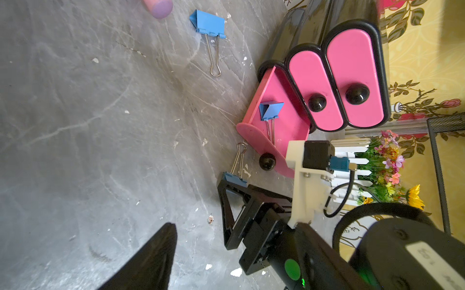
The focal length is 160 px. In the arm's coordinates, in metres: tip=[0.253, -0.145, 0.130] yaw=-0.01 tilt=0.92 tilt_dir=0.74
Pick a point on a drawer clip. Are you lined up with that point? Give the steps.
Drawer clip: at (270, 110)
Where the gripper would land if lowered straight down: (157, 196)
Error right in the image ~ 0.186 m
Error up in the image ~ 0.124 m
Image right, in the arm's axes = (cos(yaw), sin(yaw)) = (cos(-0.01), sin(-0.01)) = (1.000, -0.010)
Image up, in the arm's axes = (-sin(yaw), cos(yaw)) = (0.010, 1.000)
Move = error right * image right + error up * image up = 0.186 * (1.000, -0.010) + 0.124 * (0.010, 1.000) = (0.187, 0.122) m
Goal = tip + move = (0.253, -0.145) + (0.187, 0.122) = (0.440, -0.023) m
Length of the move = sqrt(0.187**2 + 0.122**2) = 0.223 m
Lined up (within 0.02 m)? 0.223 >= 0.02, so no
